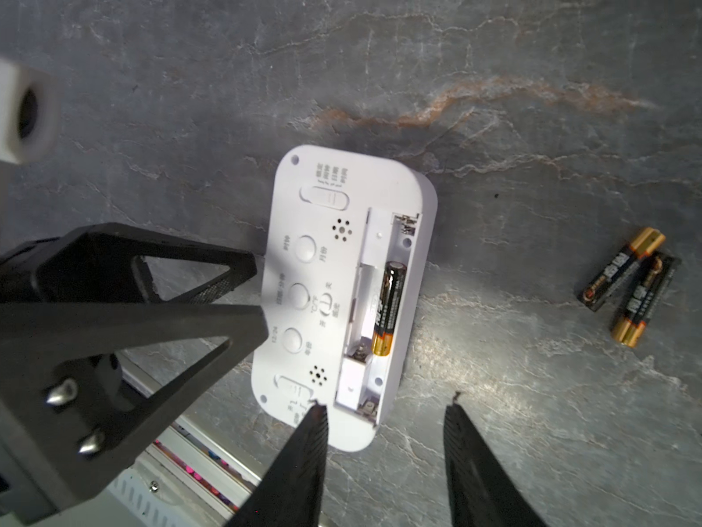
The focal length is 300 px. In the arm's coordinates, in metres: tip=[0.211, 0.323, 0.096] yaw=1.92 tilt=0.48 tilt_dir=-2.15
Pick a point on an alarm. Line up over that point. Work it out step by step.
Alarm: pixel (319, 273)
Going straight down, the gripper lands at: (427, 334)
Offset right in the picture ≈ -0.044 m
Offset up in the picture ≈ 0.039 m
Picture right, in the arm's axes = (cos(yaw), sin(yaw)) = (cos(1.92), sin(1.92)) = (-0.342, 0.940)
Picture up, in the arm's axes = (-sin(yaw), cos(yaw)) = (-0.940, -0.342)
Move = offset right * picture right + offset up * picture up = -0.044 * (-0.342, 0.940) + 0.039 * (-0.940, -0.342) = (-0.022, -0.055) m
New position = tip + move = (0.211, 0.323) + (-0.022, -0.055) = (0.189, 0.268) m
Length of the move = sqrt((-0.022)^2 + (-0.055)^2) = 0.059 m
Already lined up (within 0.02 m)? 0.059 >= 0.02, so no
